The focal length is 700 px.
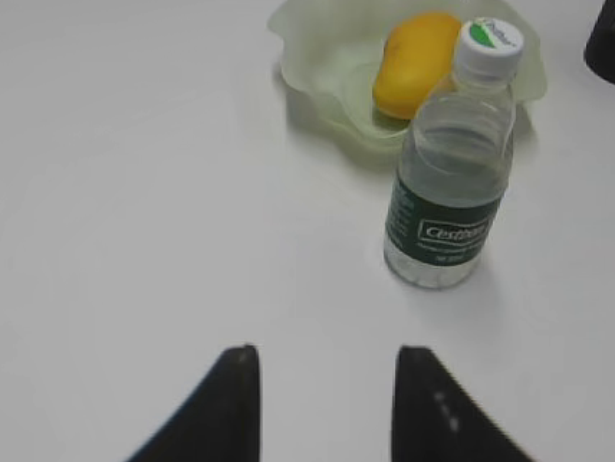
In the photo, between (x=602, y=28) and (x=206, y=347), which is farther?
(x=602, y=28)

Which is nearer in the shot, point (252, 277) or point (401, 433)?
point (401, 433)

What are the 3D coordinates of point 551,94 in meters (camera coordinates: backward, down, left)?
(-0.592, -0.115, -0.204)

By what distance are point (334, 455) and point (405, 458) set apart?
0.902 feet

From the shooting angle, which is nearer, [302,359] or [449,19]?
[302,359]

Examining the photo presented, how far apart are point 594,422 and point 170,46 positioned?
1.408 feet

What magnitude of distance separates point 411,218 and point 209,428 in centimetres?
32.4

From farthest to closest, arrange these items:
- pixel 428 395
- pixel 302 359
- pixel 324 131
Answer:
pixel 324 131
pixel 302 359
pixel 428 395

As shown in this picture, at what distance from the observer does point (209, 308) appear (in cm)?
42.2

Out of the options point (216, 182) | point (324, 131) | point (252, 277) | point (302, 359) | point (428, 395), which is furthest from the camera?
point (324, 131)

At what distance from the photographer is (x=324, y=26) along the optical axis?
58.4cm

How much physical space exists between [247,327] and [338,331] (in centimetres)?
5.3

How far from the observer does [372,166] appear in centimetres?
51.6

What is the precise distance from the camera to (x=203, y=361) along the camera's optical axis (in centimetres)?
39.9

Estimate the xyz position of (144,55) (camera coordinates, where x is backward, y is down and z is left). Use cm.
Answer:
(-58.6, -14.6, 13.6)

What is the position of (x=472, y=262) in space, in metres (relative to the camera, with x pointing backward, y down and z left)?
(-0.437, 0.019, -0.102)

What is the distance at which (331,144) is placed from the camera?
0.528 metres

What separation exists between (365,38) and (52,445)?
0.412 meters

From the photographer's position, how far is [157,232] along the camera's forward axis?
459 mm

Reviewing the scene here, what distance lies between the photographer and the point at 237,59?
59.3 centimetres

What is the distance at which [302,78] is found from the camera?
532 mm

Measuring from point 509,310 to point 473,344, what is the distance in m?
0.038

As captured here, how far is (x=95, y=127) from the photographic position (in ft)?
1.715
